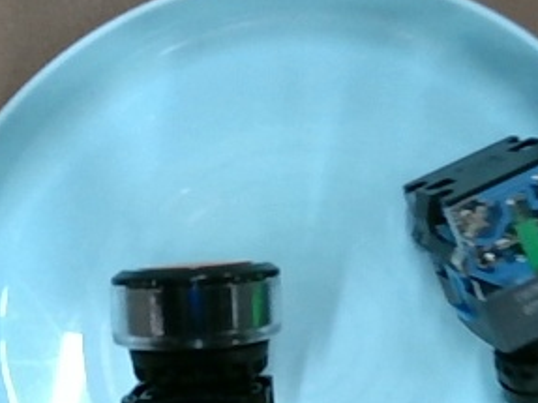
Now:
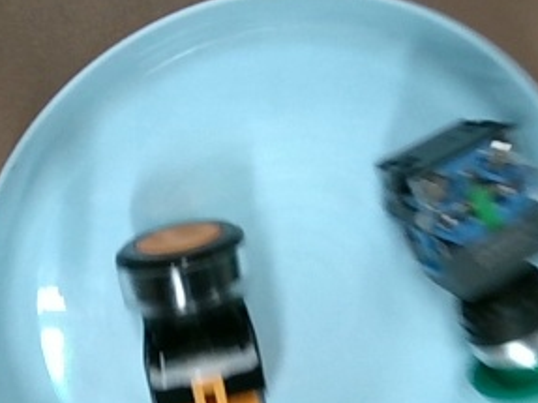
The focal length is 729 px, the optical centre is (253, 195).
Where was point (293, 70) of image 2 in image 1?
[313, 68]
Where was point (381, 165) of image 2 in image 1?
[411, 187]
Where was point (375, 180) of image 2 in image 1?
[403, 204]
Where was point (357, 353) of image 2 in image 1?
[372, 402]
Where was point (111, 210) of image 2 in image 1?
[97, 220]
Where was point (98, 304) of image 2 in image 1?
[74, 329]
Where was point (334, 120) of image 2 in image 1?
[359, 130]
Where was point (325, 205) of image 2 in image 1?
[343, 228]
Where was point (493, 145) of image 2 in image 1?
out of view
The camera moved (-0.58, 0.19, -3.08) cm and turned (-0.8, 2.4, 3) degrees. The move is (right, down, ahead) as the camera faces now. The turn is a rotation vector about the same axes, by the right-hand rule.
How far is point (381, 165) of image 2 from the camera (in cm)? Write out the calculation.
Same point in image 1: (411, 187)
Lens distortion: small
With the camera's turn undone = (411, 187) rotated by (0.8, -2.4, -3) degrees = (378, 170)
Parallax in y = 170 - 165 = 5 px, too small to triangulate
Estimated depth: about 21.6 cm
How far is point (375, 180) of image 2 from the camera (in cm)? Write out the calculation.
Same point in image 1: (403, 204)
Lens distortion: small
With the camera's turn undone = (403, 204) rotated by (0.8, -2.4, -3) degrees = (371, 187)
Parallax in y = 187 - 180 = 7 px, too small to triangulate
Estimated depth: about 22.0 cm
